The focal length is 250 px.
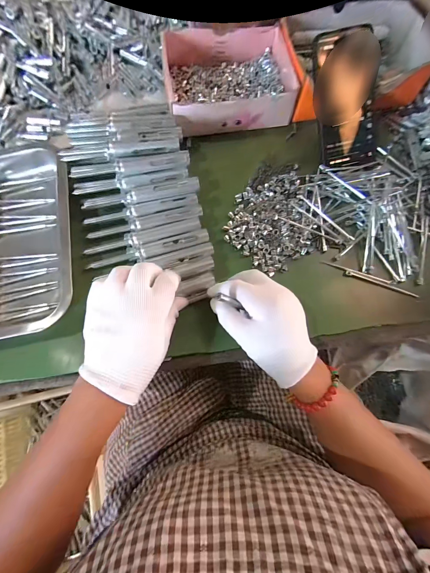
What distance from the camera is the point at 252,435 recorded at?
34.8 cm

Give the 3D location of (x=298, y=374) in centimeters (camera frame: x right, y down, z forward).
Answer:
(8.0, 8.5, 24.3)

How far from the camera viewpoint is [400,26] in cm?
38.5

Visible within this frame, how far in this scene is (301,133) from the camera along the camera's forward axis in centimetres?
37.9

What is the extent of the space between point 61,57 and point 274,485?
0.623 metres

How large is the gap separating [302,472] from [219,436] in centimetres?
16.8

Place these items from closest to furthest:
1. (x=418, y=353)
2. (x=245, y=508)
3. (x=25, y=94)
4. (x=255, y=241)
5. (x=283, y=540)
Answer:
1. (x=283, y=540)
2. (x=245, y=508)
3. (x=255, y=241)
4. (x=25, y=94)
5. (x=418, y=353)

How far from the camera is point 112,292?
23.5cm

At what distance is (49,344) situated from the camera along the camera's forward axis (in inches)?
13.64

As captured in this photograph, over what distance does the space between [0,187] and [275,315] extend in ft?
1.372

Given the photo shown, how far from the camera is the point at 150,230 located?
1.028ft

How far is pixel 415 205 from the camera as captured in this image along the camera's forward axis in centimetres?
33.2

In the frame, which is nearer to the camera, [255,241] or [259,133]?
[255,241]

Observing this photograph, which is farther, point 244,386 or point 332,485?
point 244,386

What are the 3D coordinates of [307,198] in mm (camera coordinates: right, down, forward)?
(127, -121, 345)

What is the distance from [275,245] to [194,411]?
0.289 meters

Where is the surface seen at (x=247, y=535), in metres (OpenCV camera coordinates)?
(0.021, 0.164, 0.165)

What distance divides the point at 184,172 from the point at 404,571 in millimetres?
385

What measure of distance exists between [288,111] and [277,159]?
67mm

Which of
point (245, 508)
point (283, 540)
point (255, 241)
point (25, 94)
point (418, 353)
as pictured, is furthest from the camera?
point (418, 353)

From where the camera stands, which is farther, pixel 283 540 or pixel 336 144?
pixel 336 144

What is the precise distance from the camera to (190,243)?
311 mm

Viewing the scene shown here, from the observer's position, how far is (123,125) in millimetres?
338
